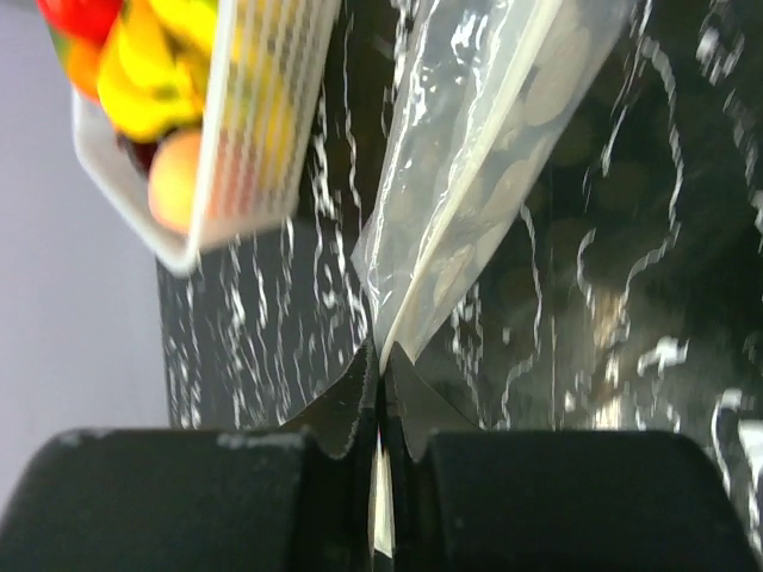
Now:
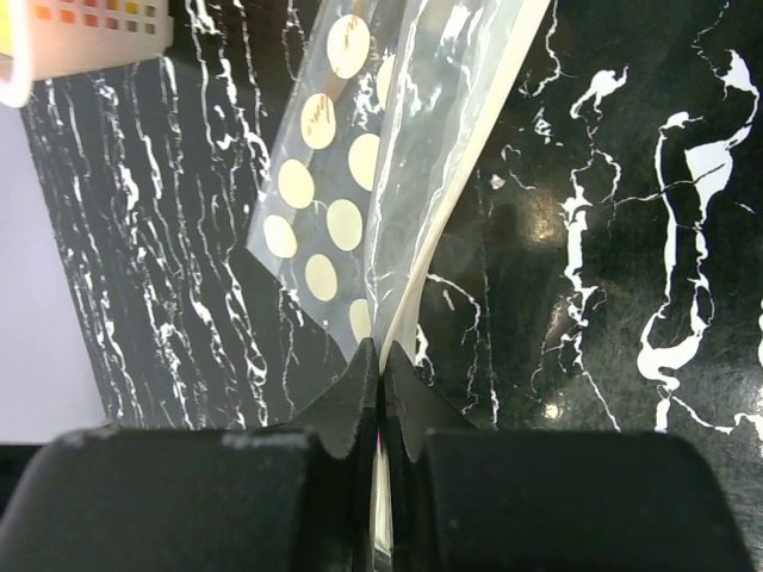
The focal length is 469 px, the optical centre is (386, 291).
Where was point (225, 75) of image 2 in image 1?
[338, 249]
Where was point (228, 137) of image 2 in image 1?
[332, 296]
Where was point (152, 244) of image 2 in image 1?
[249, 359]
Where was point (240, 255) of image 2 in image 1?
hidden
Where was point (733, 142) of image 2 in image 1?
out of view
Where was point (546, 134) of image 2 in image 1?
[613, 377]
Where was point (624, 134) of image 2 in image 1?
[681, 396]
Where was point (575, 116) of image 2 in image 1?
[638, 370]
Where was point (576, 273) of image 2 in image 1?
hidden
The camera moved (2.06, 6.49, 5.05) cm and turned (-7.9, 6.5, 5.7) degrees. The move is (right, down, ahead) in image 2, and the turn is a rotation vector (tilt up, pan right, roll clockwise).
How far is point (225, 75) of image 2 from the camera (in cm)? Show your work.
Same point in image 1: (338, 249)
Lens distortion: small
Corrected for the turn = (338, 249) rotated by (7.9, -6.5, -5.7) degrees = (274, 189)
Disparity in y = 189 - 75 = 114 px
Pixels from centre = 189 - 291 = -102 px
Depth = (focal length · move down - pixels from centre · move ahead) / disparity = (469 · 6.49 - (-102) · 5.05) / 114 = (3043.81 - (-515.1)) / 114 = 3558.91 / 114 = 31.2 cm
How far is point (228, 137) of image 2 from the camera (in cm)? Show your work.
Same point in image 1: (332, 296)
Lens distortion: small
Corrected for the turn = (332, 296) rotated by (7.9, -6.5, -5.7) degrees = (274, 239)
Disparity in y = 239 - 137 = 102 px
Pixels from centre = 239 - 291 = -52 px
Depth = (focal length · move down - pixels from centre · move ahead) / disparity = (469 · 6.49 - (-52) · 5.05) / 102 = (3043.81 - (-262.6)) / 102 = 3306.41 / 102 = 32.4 cm
